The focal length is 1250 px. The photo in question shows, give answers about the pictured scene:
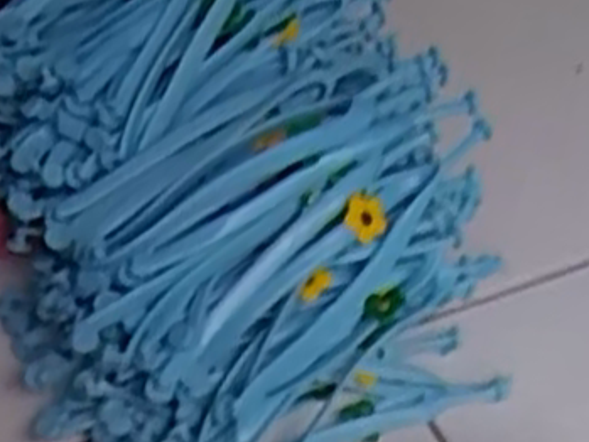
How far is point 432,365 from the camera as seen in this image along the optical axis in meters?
0.67

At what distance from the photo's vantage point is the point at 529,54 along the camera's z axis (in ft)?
2.93

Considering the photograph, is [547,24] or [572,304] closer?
[572,304]

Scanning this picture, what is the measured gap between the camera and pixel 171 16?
2.153 ft

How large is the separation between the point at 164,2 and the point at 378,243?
6.78 inches

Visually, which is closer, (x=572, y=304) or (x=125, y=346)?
(x=125, y=346)

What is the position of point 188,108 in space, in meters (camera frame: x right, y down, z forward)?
(-0.056, -0.059, 0.656)

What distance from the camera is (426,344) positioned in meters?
0.66

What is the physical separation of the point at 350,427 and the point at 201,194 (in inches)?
5.46

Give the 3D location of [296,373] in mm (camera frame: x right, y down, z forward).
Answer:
(1, 75, 619)

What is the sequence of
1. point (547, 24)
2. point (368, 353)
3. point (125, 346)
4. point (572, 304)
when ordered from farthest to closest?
point (547, 24) → point (572, 304) → point (368, 353) → point (125, 346)

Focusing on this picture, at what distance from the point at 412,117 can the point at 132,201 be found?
0.15 meters

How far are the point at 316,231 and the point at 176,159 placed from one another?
3.08 inches

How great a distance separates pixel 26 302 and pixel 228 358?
0.404 ft

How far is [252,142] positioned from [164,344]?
0.11 meters

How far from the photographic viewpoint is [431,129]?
63.1 centimetres

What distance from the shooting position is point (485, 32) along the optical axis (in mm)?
915

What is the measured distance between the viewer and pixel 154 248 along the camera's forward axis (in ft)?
1.99

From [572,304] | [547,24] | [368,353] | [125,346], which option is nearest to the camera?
[125,346]

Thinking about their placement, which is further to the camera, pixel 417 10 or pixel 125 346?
pixel 417 10

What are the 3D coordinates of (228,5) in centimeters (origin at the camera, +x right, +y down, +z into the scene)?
(-3.4, -11.2, 64.9)

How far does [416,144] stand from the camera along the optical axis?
0.63 m

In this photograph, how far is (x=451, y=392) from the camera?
64.7cm
